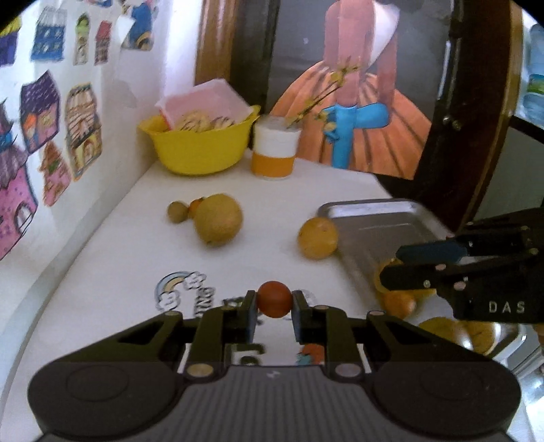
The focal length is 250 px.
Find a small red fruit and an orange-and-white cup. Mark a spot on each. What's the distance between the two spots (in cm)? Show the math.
Small red fruit: at (273, 299), depth ≈ 14.4 cm
Orange-and-white cup: at (273, 149), depth ≈ 41.6 cm
Gap in the image plane ≈ 18.5 cm
Depth gap = 41.6 - 14.4 = 27.2 cm
Straight-line distance = sqrt(gap in the image plane^2 + depth gap^2) = sqrt(18.5^2 + 27.2^2) = 32.9 cm
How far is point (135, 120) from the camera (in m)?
0.352
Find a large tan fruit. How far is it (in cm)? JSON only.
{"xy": [219, 219], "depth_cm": 25.8}
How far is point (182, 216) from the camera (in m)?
0.305
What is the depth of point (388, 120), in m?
0.729
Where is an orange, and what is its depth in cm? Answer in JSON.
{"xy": [318, 238], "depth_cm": 27.0}
